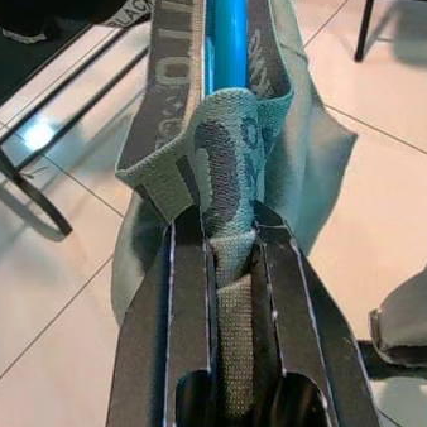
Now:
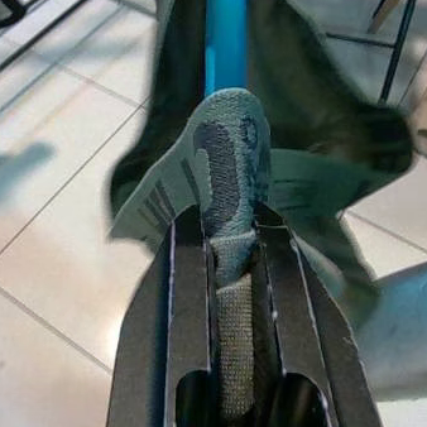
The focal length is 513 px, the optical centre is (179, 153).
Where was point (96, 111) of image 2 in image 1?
hidden
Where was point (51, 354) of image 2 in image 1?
hidden
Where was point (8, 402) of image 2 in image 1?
hidden
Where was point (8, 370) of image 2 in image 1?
hidden
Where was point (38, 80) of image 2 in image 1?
hidden
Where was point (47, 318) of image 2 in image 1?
hidden
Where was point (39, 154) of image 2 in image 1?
hidden
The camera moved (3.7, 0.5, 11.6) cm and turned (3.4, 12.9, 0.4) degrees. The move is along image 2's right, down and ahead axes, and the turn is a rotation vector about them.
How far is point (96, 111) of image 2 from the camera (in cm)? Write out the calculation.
Match in image 1: hidden, so can't triangulate
Depth ≈ 126.3 cm
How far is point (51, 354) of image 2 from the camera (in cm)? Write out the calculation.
Match in image 1: hidden, so can't triangulate
Depth ≈ 89.0 cm
